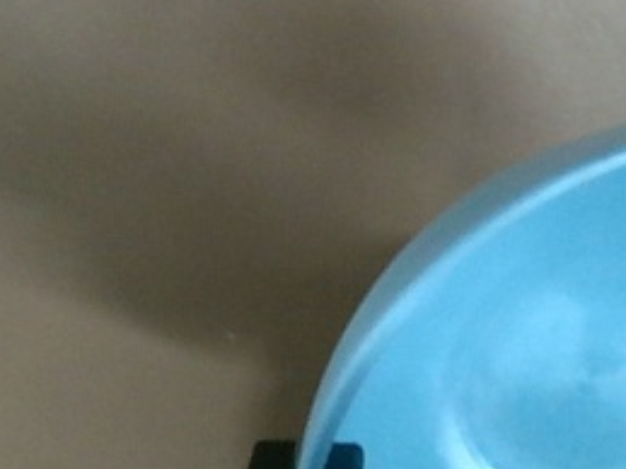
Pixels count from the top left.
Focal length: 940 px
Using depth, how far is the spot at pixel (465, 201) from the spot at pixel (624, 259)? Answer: 4.8 cm
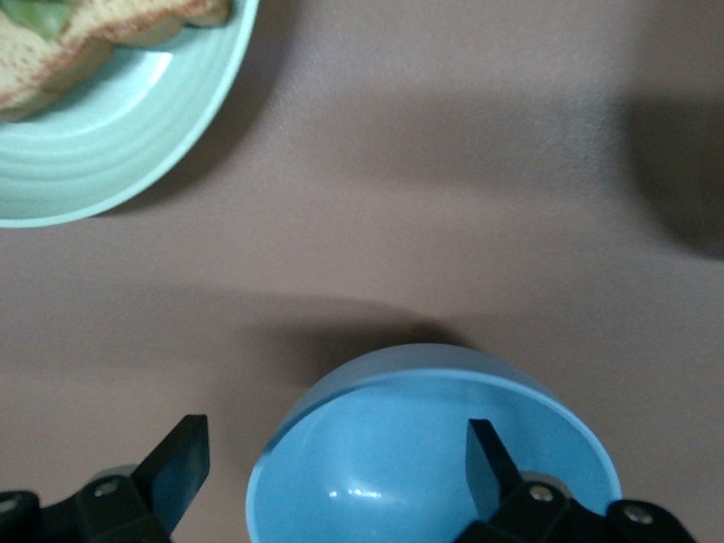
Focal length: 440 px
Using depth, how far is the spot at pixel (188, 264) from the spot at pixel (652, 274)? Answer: 19.5 cm
